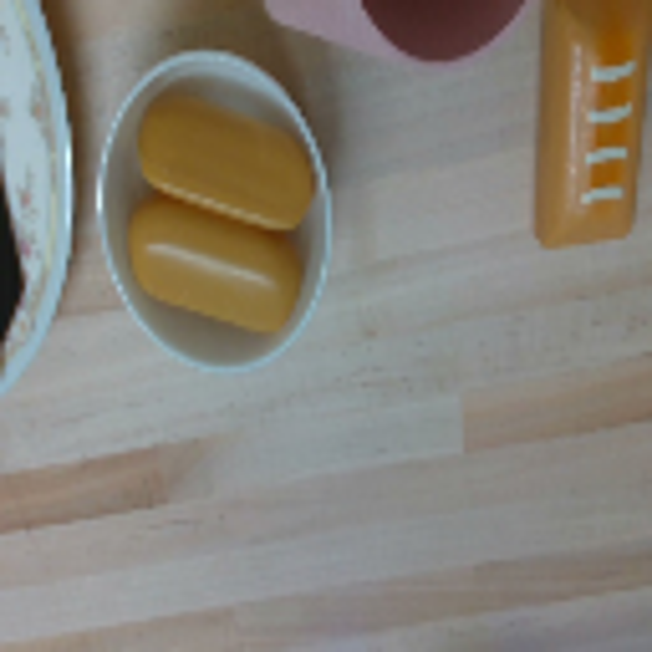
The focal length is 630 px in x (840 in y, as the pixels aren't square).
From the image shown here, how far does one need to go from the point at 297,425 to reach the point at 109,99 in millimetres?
176

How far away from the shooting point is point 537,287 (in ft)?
1.189

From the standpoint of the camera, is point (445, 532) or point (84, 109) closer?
point (84, 109)

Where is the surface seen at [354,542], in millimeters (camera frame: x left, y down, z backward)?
(-18, 111, -426)

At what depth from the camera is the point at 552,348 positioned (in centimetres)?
37.7

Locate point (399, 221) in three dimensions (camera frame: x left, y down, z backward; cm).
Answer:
(-4.0, -4.2, -34.5)

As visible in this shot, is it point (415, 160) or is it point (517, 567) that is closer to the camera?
point (415, 160)

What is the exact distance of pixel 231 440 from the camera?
0.394 metres

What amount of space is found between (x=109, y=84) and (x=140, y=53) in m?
0.020

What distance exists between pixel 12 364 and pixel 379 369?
0.207 meters

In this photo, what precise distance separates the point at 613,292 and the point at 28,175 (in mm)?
324

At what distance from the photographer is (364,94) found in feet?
1.051

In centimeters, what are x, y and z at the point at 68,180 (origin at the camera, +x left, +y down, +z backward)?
(13.0, -5.4, -31.8)

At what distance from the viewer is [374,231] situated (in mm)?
347

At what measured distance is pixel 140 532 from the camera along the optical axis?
41.8 cm

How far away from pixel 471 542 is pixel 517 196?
184 mm

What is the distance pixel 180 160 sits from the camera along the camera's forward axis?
294mm

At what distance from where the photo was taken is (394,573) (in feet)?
1.432

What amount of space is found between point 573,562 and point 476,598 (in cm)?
6.8

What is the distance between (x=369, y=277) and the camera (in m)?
0.357
